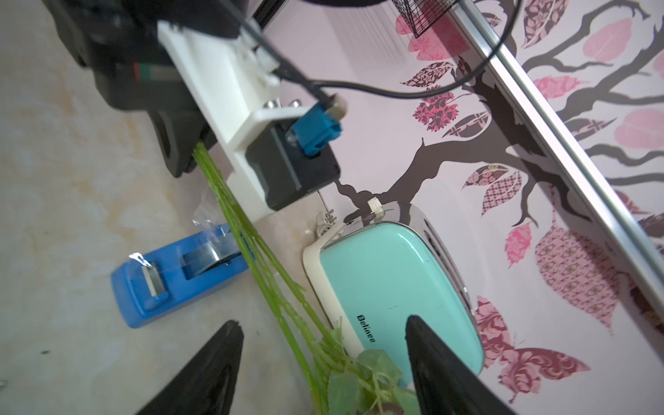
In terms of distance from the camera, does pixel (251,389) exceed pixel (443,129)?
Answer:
no
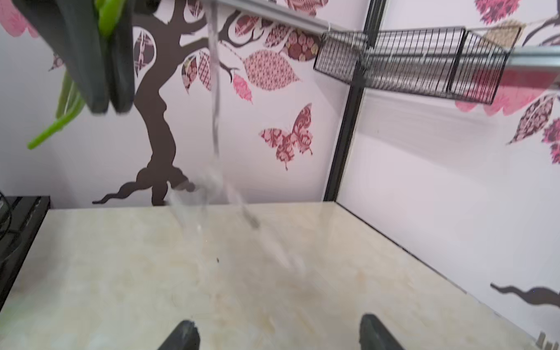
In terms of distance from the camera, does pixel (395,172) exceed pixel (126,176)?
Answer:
yes
